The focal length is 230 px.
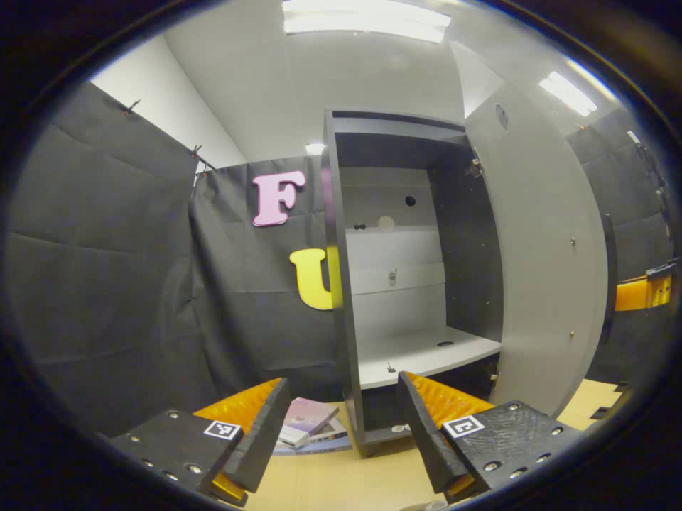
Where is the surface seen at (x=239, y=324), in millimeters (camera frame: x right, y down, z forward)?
(-442, 343, 880)

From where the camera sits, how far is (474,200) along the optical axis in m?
0.519

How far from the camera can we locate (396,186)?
0.738 metres

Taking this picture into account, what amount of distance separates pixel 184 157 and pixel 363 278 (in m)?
1.173

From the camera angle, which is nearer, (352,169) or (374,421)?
(374,421)

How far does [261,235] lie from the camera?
3.346ft

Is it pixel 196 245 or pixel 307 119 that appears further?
pixel 307 119

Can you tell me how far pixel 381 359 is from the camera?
0.492 m

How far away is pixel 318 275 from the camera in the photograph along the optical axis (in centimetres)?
99.6

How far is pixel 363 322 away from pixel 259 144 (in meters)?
2.753

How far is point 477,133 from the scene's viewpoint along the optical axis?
0.421 m

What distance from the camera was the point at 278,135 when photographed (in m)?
2.299

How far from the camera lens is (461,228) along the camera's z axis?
1.972 feet

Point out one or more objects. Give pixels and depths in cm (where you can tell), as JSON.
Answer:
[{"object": "wooden table", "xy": [336, 482]}, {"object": "dark grey cabinet", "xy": [342, 284], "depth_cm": 36.7}]

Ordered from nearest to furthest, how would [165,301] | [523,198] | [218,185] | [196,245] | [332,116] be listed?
1. [523,198]
2. [332,116]
3. [165,301]
4. [196,245]
5. [218,185]

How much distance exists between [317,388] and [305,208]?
3.217ft

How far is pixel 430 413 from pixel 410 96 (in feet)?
8.944

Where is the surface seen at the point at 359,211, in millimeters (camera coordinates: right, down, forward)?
(60, -160, 703)
